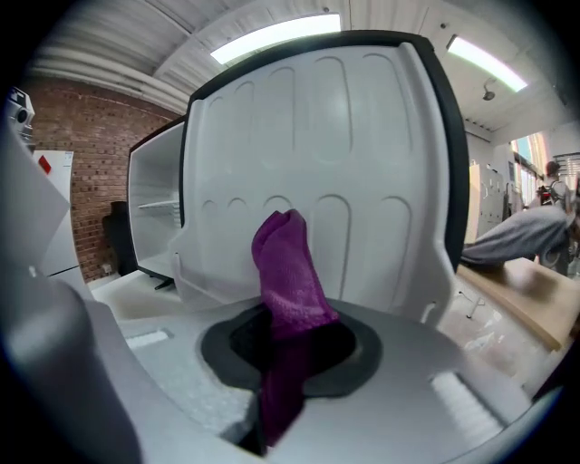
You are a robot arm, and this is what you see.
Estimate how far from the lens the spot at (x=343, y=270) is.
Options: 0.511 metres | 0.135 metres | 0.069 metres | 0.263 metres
0.135 metres
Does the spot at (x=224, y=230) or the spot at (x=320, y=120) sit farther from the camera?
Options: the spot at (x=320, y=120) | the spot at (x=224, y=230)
the spot at (x=224, y=230)
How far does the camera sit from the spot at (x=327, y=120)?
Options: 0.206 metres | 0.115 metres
0.115 metres
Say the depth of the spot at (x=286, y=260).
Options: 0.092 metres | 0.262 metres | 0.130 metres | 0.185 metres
0.092 metres
